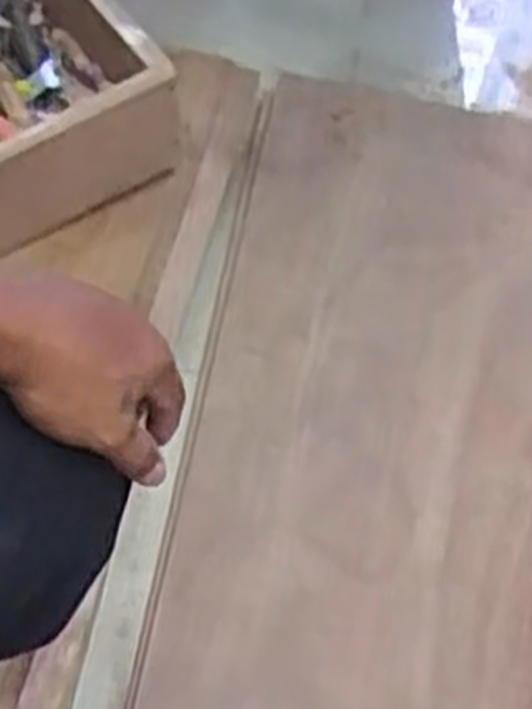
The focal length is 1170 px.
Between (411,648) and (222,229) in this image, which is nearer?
(411,648)

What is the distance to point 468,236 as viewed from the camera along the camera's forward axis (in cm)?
105.3

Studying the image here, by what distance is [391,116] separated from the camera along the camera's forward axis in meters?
1.126

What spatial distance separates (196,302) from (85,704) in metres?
0.342

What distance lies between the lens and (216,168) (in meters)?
1.055

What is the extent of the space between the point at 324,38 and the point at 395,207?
257 millimetres

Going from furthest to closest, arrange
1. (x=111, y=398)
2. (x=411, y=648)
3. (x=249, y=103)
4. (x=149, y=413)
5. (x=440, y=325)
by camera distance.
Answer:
(x=249, y=103)
(x=440, y=325)
(x=411, y=648)
(x=149, y=413)
(x=111, y=398)

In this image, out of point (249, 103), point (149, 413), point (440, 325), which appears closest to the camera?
point (149, 413)

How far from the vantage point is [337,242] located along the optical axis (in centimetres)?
102.9

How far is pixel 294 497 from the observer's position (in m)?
0.887

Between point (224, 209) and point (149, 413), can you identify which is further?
point (224, 209)

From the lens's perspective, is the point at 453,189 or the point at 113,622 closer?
the point at 113,622

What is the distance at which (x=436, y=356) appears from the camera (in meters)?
0.965

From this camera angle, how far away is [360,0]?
1.258 meters

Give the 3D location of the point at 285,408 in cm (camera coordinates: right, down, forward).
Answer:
(1.6, 4.3, 93.1)

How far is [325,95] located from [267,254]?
19.3 cm

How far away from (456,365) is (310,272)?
5.79 inches

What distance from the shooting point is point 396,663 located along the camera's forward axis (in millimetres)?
841

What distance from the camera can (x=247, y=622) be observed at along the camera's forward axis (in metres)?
0.842

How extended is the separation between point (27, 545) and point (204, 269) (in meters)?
0.466

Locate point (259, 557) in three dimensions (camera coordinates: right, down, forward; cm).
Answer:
(-0.5, 15.1, 86.6)

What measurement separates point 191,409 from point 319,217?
0.733 feet

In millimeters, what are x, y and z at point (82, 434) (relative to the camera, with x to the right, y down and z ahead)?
(-92, 40, 580)
